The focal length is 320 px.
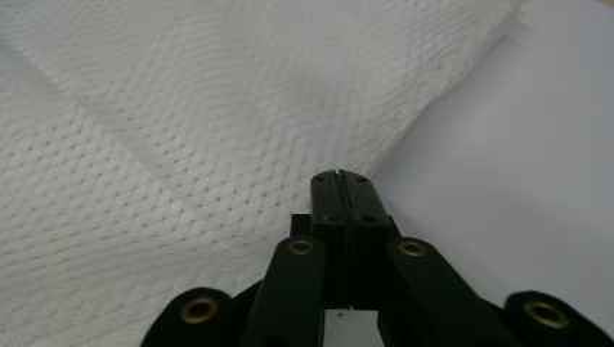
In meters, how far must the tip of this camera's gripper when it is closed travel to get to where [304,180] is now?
0.012

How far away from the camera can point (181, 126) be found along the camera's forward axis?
0.146m

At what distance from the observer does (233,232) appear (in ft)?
0.340

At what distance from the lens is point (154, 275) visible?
0.303 feet

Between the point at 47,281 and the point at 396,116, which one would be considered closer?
the point at 47,281

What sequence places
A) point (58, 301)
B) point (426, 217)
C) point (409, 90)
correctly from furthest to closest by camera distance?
1. point (409, 90)
2. point (426, 217)
3. point (58, 301)

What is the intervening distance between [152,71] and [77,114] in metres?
0.041

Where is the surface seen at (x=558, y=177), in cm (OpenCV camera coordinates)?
(10.8, 0.2, 13.4)

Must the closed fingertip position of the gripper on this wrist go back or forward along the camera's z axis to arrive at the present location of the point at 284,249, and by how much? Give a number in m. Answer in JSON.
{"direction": "back", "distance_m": 0.042}

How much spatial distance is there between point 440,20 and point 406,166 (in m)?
0.093

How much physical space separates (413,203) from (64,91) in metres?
0.176

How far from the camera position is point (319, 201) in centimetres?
8.5

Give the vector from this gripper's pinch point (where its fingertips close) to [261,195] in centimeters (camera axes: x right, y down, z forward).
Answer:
(-2.5, 0.1, 0.0)

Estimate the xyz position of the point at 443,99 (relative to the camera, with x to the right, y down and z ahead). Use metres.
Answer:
(0.067, -0.036, 0.153)

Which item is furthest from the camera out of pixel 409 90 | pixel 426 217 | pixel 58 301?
pixel 409 90

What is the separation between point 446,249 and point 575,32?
0.152m

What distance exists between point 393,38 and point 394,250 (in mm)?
138

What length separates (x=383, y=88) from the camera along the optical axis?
0.153 m

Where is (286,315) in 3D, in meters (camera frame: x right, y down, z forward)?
(-0.003, 0.024, 0.052)

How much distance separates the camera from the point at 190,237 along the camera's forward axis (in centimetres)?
10.2

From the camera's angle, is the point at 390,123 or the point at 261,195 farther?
the point at 390,123

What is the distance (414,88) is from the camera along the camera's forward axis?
0.500 ft

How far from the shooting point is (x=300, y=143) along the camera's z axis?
0.139 m

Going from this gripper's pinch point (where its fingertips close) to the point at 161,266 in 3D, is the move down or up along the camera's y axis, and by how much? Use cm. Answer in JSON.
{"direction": "down", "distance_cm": 2.2}

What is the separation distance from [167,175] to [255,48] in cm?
8.4

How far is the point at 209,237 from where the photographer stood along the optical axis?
4.02 inches

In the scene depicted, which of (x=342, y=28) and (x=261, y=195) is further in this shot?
(x=342, y=28)
